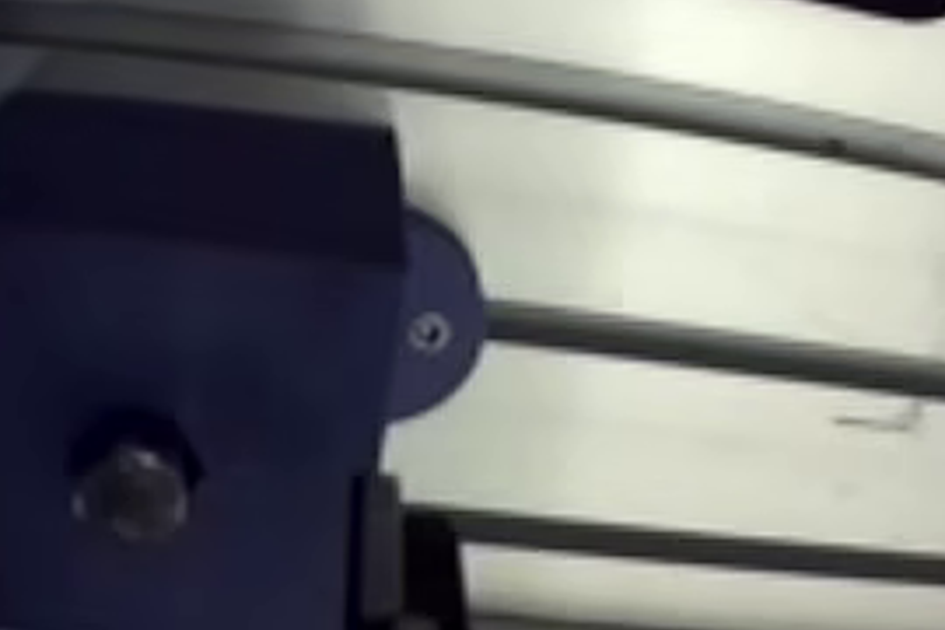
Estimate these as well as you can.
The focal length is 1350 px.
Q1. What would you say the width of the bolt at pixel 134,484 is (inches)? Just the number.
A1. 0.6

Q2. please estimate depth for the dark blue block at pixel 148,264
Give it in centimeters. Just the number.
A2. 19.0

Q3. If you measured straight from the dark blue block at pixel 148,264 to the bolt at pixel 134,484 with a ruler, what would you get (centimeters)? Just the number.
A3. 3.3

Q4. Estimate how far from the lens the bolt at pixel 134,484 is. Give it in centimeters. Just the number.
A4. 19.7

